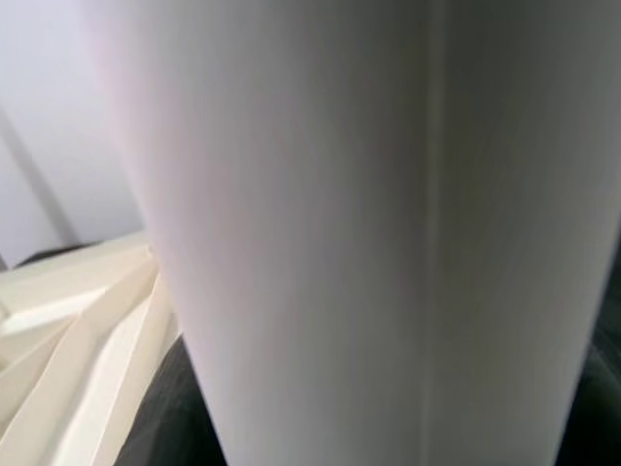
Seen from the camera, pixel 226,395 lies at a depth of 6.1 cm.
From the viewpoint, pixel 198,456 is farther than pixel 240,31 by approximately 2.5 cm.
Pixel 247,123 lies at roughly 4.2 cm from the camera.
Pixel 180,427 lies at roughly 6.3 cm from the camera.
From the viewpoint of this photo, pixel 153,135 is 4.5 cm away.
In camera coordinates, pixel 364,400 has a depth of 5.7 cm.
